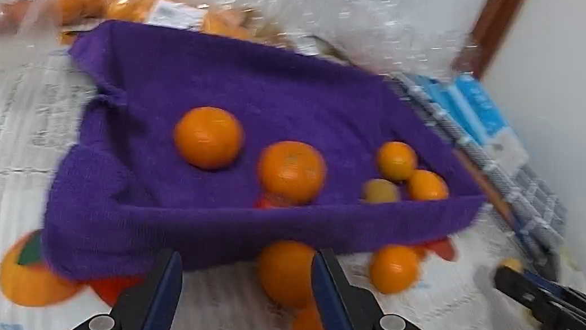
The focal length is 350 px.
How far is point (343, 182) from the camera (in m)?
0.26
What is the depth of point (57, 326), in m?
0.12
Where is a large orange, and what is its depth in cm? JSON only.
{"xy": [285, 262], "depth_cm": 16.0}
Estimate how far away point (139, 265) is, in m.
0.15
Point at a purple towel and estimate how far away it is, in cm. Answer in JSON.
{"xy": [125, 196], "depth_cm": 13.7}
